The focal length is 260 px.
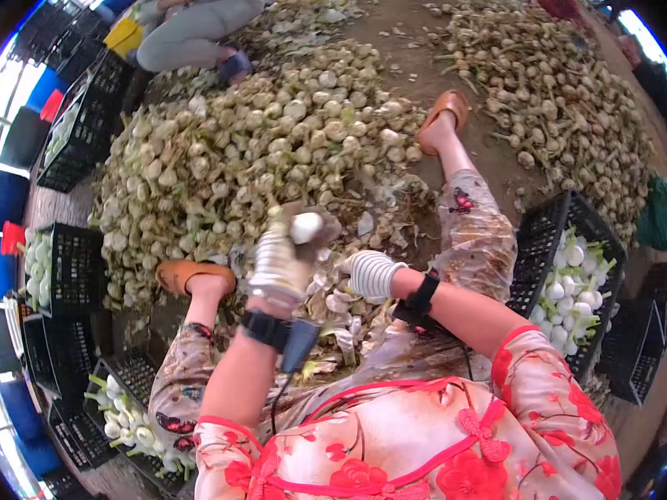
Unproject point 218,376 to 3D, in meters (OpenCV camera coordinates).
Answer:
(-0.142, 0.154, 0.266)

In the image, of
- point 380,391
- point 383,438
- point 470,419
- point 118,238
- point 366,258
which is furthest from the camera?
point 118,238

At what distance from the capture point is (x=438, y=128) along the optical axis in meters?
0.61

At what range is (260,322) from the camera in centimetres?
28.1

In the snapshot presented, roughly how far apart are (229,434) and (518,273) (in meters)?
0.68

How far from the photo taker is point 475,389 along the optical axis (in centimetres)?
19.5

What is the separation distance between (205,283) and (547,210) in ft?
3.01

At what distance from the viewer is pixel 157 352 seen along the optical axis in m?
0.67

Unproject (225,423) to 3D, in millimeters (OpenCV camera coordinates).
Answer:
(-131, 207, 236)

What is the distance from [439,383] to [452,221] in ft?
1.11

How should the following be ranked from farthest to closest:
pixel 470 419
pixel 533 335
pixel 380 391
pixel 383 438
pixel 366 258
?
pixel 366 258
pixel 380 391
pixel 533 335
pixel 383 438
pixel 470 419

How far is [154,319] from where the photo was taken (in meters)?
0.67

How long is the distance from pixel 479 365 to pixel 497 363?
12.9cm

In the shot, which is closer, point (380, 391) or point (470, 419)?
point (470, 419)

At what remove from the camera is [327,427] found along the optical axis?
214 millimetres

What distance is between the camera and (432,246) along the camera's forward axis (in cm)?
64.0

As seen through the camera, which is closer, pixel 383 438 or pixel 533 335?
pixel 383 438

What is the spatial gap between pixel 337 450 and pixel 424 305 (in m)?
0.23

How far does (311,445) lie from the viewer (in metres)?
0.19

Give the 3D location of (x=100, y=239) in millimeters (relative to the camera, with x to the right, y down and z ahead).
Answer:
(-787, -51, 597)

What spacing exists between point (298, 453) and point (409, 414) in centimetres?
11.2

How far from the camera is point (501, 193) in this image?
0.66 meters
